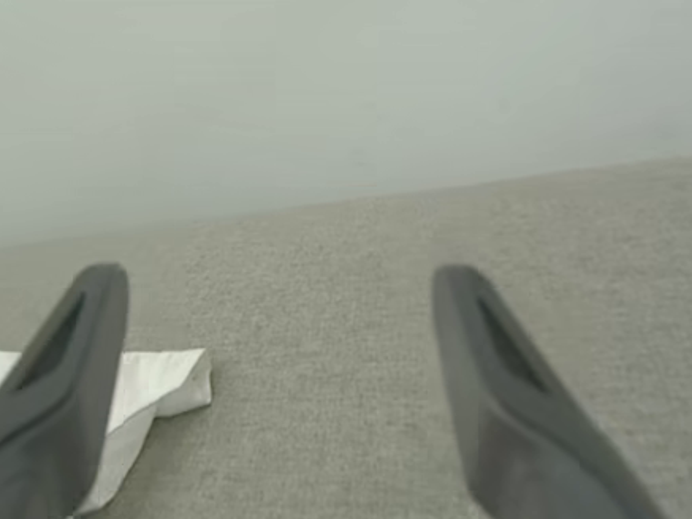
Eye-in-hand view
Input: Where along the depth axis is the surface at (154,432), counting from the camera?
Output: About 26.9 centimeters from the camera.
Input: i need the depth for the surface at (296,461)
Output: Somewhere near 24.5 centimeters.
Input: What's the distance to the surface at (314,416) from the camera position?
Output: Looks like 26.1 centimeters.
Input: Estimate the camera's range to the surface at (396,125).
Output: Roughly 55.4 centimeters.
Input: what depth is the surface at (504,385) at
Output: That's 8.6 centimeters.
